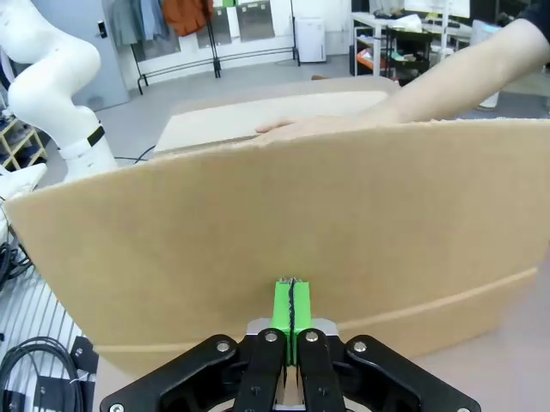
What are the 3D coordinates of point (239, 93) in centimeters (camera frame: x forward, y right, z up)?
(75.4, -9.2, 30.7)

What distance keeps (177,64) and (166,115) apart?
4.212 feet

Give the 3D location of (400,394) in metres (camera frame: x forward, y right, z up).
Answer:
(0.078, 0.038, -0.054)

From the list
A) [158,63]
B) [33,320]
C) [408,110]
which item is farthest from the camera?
[158,63]

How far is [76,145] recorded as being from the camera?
55.4 centimetres

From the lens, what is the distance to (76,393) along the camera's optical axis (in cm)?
35.1

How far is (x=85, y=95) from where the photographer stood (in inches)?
127.36

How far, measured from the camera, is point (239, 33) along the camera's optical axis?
346.8 centimetres

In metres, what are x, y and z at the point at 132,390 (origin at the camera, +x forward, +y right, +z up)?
(0.075, -0.042, -0.052)

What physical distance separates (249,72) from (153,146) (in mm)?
1749

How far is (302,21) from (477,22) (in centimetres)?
198.8

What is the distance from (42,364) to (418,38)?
298.4cm

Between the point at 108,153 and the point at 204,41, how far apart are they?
3567 mm

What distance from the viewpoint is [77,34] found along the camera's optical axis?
2687 millimetres

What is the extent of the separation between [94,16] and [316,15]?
8.860 ft

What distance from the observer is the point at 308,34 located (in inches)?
129.14

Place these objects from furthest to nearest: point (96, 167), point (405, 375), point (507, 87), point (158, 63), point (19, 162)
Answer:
1. point (158, 63)
2. point (507, 87)
3. point (19, 162)
4. point (96, 167)
5. point (405, 375)

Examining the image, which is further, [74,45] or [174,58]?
[174,58]

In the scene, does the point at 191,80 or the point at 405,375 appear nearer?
the point at 405,375

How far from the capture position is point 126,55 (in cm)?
333.5

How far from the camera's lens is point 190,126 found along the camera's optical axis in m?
0.392

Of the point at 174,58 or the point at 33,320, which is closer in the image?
the point at 33,320

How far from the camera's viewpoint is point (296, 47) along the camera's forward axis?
344.6 centimetres
